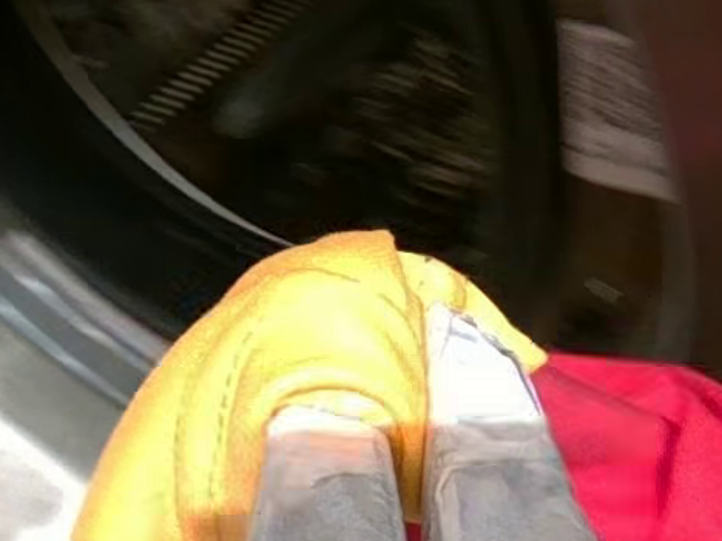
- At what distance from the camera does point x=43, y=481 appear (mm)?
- Around 948 millimetres.
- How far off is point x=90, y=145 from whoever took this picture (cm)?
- It's roughly 69.0 centimetres from the lens.
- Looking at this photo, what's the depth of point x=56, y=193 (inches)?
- The depth is 25.9 inches.
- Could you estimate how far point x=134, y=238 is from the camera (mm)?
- Looks like 665 millimetres.
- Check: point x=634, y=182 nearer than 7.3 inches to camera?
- no
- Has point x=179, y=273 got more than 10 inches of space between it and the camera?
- yes
